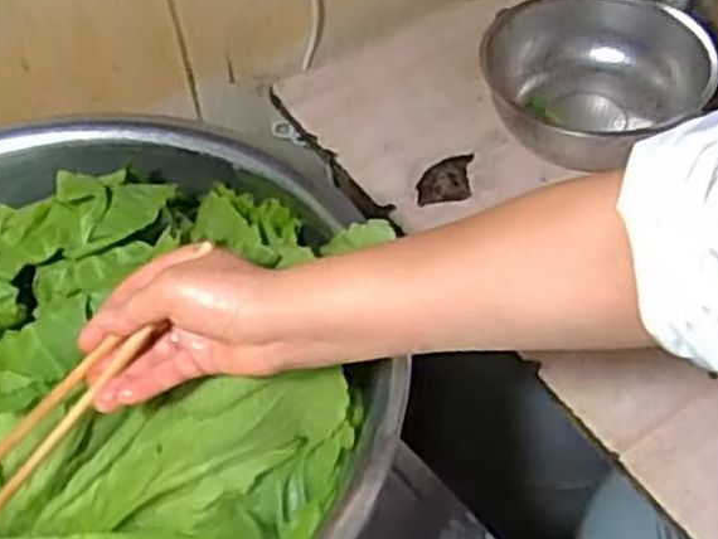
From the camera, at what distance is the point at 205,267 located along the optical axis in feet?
1.594

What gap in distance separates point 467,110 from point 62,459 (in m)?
0.549

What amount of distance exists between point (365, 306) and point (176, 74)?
1.863 feet

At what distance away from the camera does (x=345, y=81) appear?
997mm

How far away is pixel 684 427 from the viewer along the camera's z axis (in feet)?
2.293

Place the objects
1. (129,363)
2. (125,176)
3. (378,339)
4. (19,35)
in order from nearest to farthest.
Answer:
(378,339) → (129,363) → (125,176) → (19,35)

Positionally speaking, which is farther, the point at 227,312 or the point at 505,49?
the point at 505,49

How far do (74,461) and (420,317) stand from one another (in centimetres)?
26.7

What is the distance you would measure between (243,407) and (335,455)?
62 mm

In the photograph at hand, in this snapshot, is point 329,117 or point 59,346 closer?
point 59,346

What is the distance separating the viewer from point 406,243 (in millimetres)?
468

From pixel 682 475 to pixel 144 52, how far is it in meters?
0.620

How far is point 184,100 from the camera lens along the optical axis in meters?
0.971

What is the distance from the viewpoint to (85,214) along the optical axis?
2.082 ft

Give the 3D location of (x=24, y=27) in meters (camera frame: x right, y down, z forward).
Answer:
(-0.289, -0.210, 0.832)

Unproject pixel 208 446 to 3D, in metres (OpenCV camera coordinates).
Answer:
(-0.090, 0.107, 0.578)

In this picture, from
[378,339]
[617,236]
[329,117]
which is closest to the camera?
[617,236]

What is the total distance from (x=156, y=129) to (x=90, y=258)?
0.143 metres

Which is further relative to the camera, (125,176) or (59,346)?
(125,176)

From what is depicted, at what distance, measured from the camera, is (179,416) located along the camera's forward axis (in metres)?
0.569

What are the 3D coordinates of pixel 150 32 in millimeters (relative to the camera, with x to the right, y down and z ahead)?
(-199, -228, 912)

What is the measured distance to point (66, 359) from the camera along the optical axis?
1.803ft

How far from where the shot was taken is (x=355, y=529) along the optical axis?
511 mm
